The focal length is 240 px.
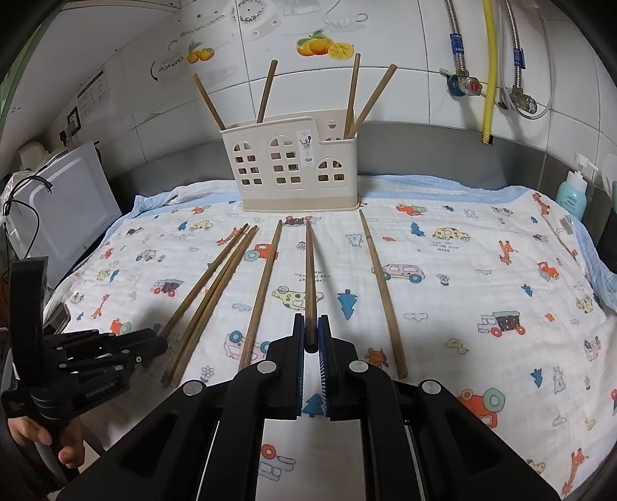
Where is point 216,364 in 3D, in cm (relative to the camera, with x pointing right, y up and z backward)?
(-8.0, -8.9, -18.2)

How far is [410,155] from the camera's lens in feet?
1.238

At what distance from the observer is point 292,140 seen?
0.935ft

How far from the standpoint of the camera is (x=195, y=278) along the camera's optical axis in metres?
0.272

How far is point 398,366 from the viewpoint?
0.526 ft

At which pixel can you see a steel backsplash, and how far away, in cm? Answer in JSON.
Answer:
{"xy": [424, 150], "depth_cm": 36.5}

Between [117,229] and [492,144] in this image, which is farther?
[117,229]

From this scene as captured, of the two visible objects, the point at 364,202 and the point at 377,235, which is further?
the point at 364,202

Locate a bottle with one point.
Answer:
(573, 195)

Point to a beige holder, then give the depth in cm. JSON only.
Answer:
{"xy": [293, 174], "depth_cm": 32.1}

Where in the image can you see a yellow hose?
(491, 69)

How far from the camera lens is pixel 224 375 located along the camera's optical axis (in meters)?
0.173

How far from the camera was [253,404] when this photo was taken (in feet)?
0.199

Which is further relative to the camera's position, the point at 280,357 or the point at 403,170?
the point at 403,170

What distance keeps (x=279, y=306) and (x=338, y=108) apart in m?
0.363

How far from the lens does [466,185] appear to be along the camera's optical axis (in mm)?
386

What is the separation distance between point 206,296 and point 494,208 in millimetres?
458

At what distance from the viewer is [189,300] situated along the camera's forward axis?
0.244 m

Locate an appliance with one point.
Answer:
(66, 208)

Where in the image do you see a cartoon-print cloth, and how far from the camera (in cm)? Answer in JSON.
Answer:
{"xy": [482, 247], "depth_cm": 24.4}

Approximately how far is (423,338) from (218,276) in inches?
8.94

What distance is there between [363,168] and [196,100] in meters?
0.377

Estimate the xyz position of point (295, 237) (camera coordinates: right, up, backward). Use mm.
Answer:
(-15, 32, -306)
